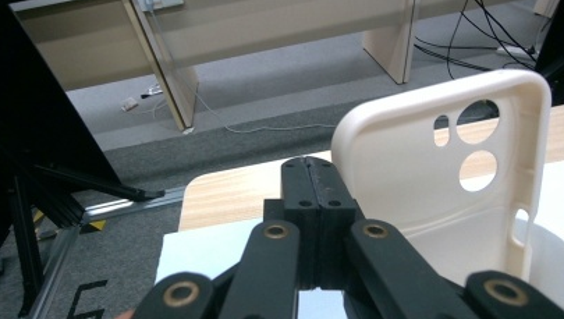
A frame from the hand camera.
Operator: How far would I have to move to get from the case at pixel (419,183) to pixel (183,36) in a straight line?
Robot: Approximately 140 centimetres.
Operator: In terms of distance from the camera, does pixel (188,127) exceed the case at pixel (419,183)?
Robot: yes
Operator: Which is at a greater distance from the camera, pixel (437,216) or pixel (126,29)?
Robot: Pixel (126,29) is the farther one.
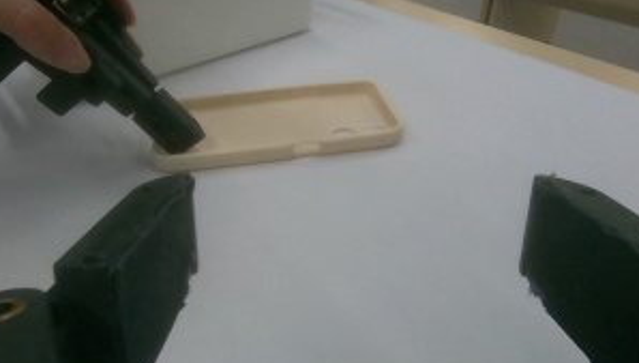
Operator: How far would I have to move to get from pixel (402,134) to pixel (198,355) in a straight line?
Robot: Approximately 20 centimetres.
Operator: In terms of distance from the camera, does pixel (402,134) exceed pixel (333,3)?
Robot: no
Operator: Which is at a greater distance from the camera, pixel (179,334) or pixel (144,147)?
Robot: Pixel (144,147) is the farther one.
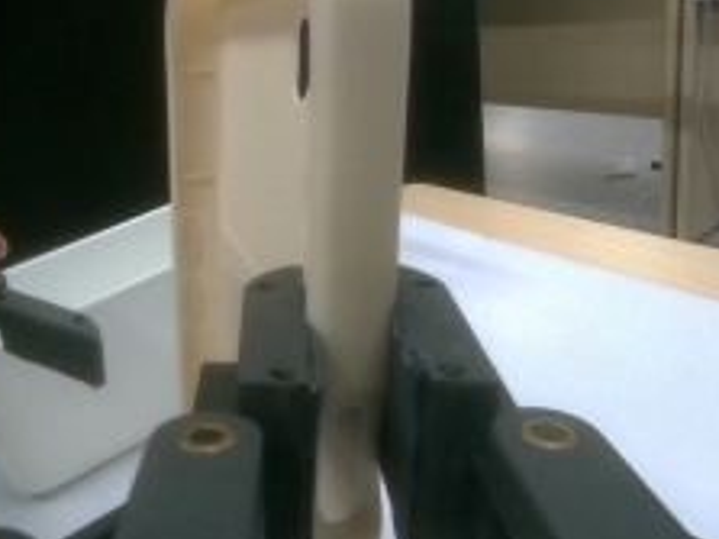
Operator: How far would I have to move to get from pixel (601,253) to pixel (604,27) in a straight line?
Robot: Approximately 138 centimetres.
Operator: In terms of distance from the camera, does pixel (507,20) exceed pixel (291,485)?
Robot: yes
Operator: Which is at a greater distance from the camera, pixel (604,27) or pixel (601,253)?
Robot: Pixel (604,27) is the farther one.
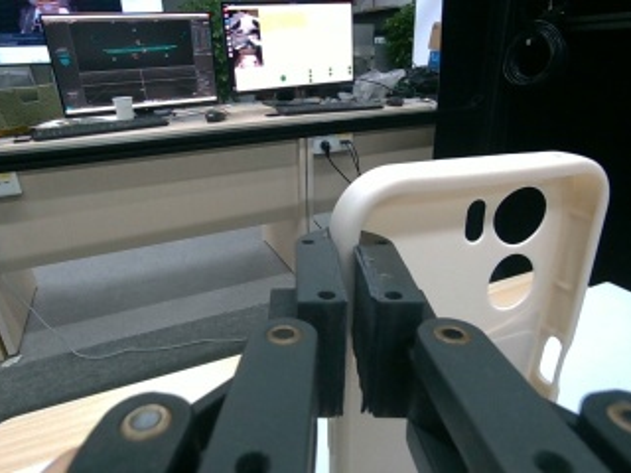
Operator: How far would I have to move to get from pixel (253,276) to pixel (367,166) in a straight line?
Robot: Approximately 73 centimetres.
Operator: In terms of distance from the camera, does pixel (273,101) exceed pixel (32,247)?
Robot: yes
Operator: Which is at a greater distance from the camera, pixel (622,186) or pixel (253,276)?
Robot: Pixel (253,276) is the farther one.
